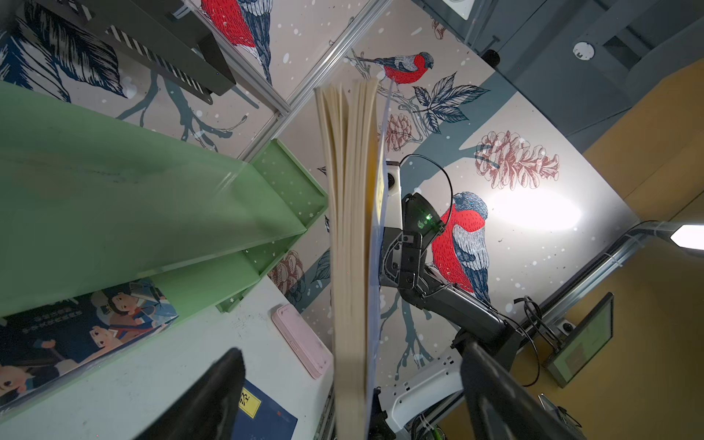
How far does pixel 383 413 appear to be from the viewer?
1.620ft

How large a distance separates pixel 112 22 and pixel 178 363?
468 mm

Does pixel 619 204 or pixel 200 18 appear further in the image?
pixel 619 204

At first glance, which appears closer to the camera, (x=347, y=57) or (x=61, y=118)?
(x=61, y=118)

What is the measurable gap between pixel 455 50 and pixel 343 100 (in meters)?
0.86

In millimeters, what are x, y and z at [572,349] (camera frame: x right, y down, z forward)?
(552, 314, 616)

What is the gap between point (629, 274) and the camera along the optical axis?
0.76 meters

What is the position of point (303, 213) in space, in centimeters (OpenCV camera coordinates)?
(-10.6, -0.3, 55.7)

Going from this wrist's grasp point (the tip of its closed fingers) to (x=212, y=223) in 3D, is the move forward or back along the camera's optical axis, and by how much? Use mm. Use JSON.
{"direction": "forward", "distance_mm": 197}

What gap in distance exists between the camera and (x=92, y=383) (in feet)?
1.09

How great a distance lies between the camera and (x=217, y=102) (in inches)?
26.21

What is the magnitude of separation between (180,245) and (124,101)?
476 mm

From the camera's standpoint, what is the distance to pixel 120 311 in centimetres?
26.9

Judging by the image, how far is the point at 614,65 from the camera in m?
1.73

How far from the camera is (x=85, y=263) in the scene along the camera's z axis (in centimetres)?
15.4

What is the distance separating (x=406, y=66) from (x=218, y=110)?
1.903ft

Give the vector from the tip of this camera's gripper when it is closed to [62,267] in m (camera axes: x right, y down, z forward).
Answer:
(-0.166, -0.022, 0.049)

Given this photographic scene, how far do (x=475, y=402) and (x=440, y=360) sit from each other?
0.52 metres

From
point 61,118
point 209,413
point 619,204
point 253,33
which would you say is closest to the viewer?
point 209,413

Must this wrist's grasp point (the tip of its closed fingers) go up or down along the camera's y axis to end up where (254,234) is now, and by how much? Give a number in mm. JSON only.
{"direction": "up", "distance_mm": 25}

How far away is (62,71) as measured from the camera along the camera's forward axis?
40.4 centimetres

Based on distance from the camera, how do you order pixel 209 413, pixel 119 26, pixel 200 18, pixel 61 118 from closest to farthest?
pixel 209 413 → pixel 61 118 → pixel 119 26 → pixel 200 18

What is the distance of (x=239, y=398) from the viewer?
93 millimetres

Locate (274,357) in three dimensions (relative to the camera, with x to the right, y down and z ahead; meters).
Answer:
(-0.187, 0.325, 0.603)

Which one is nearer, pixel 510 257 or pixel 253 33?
pixel 253 33

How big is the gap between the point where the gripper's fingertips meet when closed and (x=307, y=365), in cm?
65.8

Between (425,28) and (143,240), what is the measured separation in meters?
0.91
